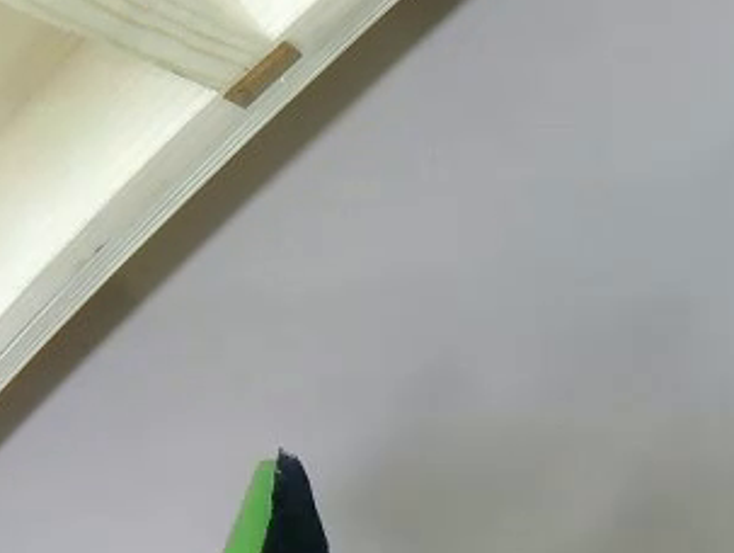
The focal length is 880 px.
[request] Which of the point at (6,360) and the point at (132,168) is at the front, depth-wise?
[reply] point at (132,168)
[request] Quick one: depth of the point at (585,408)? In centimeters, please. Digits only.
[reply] 24.0
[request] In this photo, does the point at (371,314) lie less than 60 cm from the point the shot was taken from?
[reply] Yes
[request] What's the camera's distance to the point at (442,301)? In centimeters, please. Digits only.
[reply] 25.4
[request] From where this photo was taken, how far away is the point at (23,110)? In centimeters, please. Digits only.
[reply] 22.2
